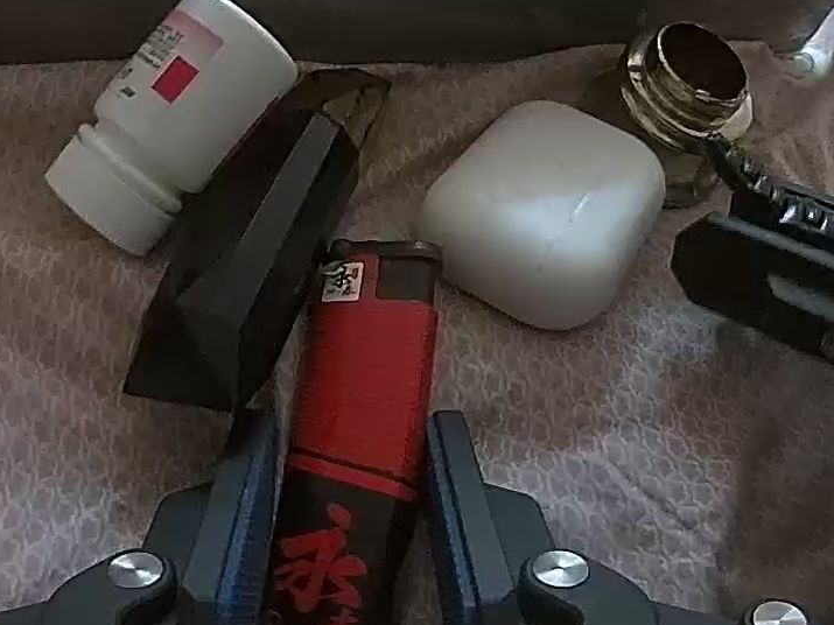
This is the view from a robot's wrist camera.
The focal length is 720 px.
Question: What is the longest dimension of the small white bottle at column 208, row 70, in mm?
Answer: 47 mm

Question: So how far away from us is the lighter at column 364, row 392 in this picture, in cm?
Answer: 11.8 cm

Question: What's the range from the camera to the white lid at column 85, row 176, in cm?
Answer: 12.2 cm

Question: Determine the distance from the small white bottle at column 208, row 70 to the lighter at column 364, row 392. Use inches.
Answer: 2.4 in

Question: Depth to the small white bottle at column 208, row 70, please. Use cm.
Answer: 12.3 cm

